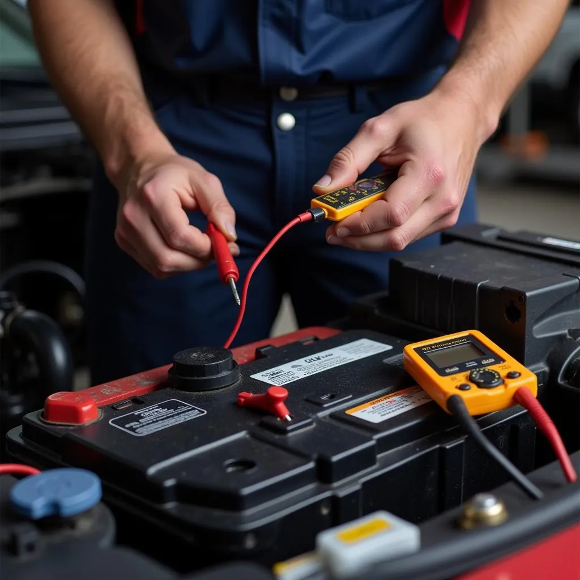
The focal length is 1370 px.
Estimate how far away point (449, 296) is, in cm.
98.5
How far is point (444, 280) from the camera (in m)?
0.986
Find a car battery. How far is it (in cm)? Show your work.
Position in the image: (267, 446)
Endpoints: (11, 454), (531, 438)
Apparent span = √((531 - 11)² + (454 - 438)²) = 520 px
True span ≈ 31.8 cm
Distance = focal length × true span / apparent span = 1370 × 31.8 / 520 = 83.8 cm
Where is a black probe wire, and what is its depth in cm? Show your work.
Position in the image: (489, 446)
Endpoints: (447, 400), (537, 498)
Apparent span = √((537 - 447)² + (498 - 400)²) = 133 px
True span ≈ 7.8 cm
Distance = focal length × true span / apparent span = 1370 × 7.8 / 133 = 80.3 cm
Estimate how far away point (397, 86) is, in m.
1.257
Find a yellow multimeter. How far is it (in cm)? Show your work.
Position in the image: (468, 371)
Endpoints: (403, 355), (536, 388)
Apparent span = √((536 - 403)² + (388 - 355)²) = 137 px
True span ≈ 8.7 cm
Distance = focal length × true span / apparent span = 1370 × 8.7 / 137 = 87.0 cm
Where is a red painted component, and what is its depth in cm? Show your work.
Position in the image: (161, 372)
Endpoints: (45, 412), (339, 331)
Apparent span = √((339 - 45)² + (412 - 331)²) = 305 px
True span ≈ 21.0 cm
Distance = focal length × true span / apparent span = 1370 × 21.0 / 305 = 94.3 cm
